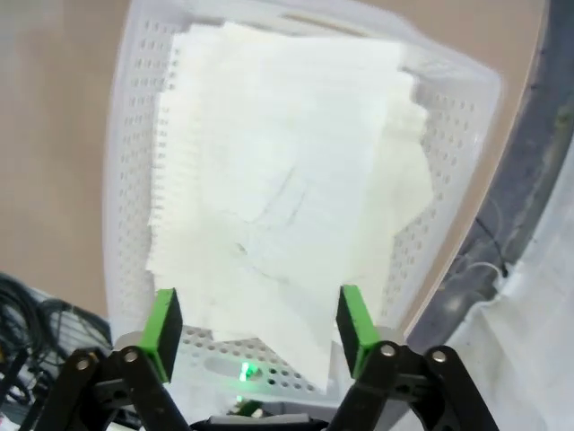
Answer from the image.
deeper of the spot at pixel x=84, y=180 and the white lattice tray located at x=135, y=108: the spot at pixel x=84, y=180
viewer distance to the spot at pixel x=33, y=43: 199 mm
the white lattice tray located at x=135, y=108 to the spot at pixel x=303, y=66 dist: 112 mm
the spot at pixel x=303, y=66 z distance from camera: 201 mm
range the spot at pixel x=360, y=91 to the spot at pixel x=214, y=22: 112 mm
